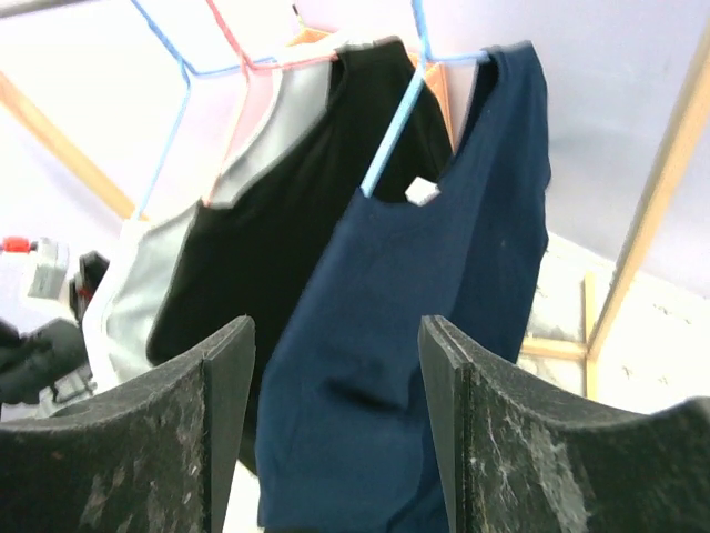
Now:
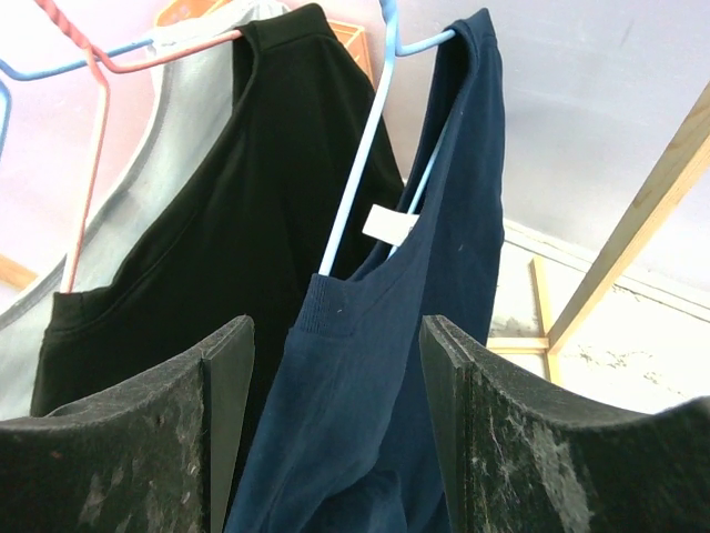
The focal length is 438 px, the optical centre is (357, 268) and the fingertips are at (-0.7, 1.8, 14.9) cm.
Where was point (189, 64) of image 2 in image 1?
[299, 77]
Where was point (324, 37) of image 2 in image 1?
[401, 62]
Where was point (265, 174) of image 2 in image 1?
[343, 159]
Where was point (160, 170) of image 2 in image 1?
[270, 149]
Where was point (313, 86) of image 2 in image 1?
[387, 97]
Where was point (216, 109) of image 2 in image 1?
[314, 112]
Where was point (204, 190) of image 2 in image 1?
[297, 159]
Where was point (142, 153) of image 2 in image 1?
[260, 135]
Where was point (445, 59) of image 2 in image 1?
[485, 76]
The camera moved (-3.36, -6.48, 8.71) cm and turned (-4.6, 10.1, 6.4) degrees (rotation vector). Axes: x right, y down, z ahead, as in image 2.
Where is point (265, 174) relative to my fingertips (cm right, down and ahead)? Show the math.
Same point in image 1: (343, 159)
Lens distortion: small
Without the rotation = (343, 159) rotated by (4.6, -10.1, -6.4) degrees = (248, 124)
Shift in y = 124 - 174 = -50 px
Pixels from centre = 124 - 268 = -144 px
Depth = (focal length × move down - pixels from centre × move ahead) / shift = (438 × (-6.48) - (-144) × 8.71) / (-50) = (-2838.24 - (-1254.24)) / (-50) = -1584 / (-50) = 31.7 cm
Right of the camera = (x - centre x) × depth / focal length = (265 - 357) × 31.7 / 438 = -6.7 cm
Down from the camera = (y - centre y) × depth / focal length = (174 - 268) × 31.7 / 438 = -6.8 cm
Offset = (right, down, depth) - fingertips = (-6.7, -6.8, 31.7) - (-0.7, 1.8, 14.9) = (-6.0, -8.6, 16.8) cm
Is that point where the fingertips would close? no
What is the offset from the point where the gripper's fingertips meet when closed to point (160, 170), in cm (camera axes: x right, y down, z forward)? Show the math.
Same point in image 1: (270, 149)
Lens distortion: small
Without the rotation = (270, 149) rotated by (4.6, -10.1, -6.4) degrees = (166, 118)
Shift in y = 118 - 170 = -52 px
Pixels from centre = 118 - 268 = -150 px
Depth = (focal length × move down - pixels from centre × move ahead) / shift = (438 × (-6.48) - (-150) × 8.71) / (-52) = (-2838.24 - (-1306.5)) / (-52) = -1531.74 / (-52) = 29.5 cm
Right of the camera = (x - centre x) × depth / focal length = (160 - 357) × 29.5 / 438 = -13.3 cm
Down from the camera = (y - centre y) × depth / focal length = (170 - 268) × 29.5 / 438 = -6.6 cm
Offset = (right, down, depth) - fingertips = (-13.3, -6.6, 29.5) - (-0.7, 1.8, 14.9) = (-12.6, -8.4, 14.6) cm
Is that point where the fingertips would close? no
